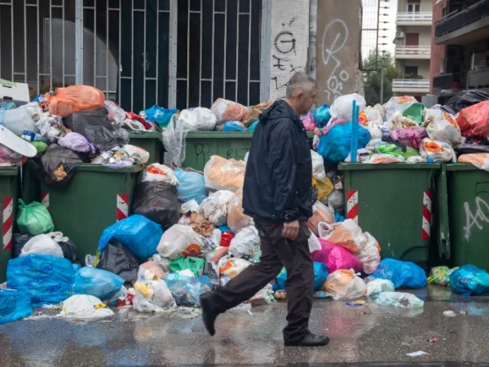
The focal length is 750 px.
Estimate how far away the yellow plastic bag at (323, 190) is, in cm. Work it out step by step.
Opposite edges: (325, 176), (325, 199)
True span ≈ 21.5 cm
Span in the image = 199 − 176 = 23 px
Distance = focal length × true span / span in the image = 750 × 21.5 / 23 = 701.1 cm
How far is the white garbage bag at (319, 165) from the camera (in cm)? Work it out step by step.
Opposite edges: (317, 152), (319, 180)
True span ≈ 26.4 cm
Span in the image = √((319 − 317)² + (180 − 152)²) = 28 px
Distance = focal length × true span / span in the image = 750 × 26.4 / 28 = 707.1 cm
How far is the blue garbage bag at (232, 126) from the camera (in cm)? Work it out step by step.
Opposite edges: (221, 128), (246, 128)
True span ≈ 25.5 cm
Span in the image = 246 − 221 = 25 px
Distance = focal length × true span / span in the image = 750 × 25.5 / 25 = 765.0 cm
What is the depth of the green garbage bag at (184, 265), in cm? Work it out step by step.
Opposite edges: (169, 262), (204, 268)
True span ≈ 28.9 cm
Span in the image = √((204 − 169)² + (268 − 262)²) = 36 px
Distance = focal length × true span / span in the image = 750 × 28.9 / 36 = 602.1 cm
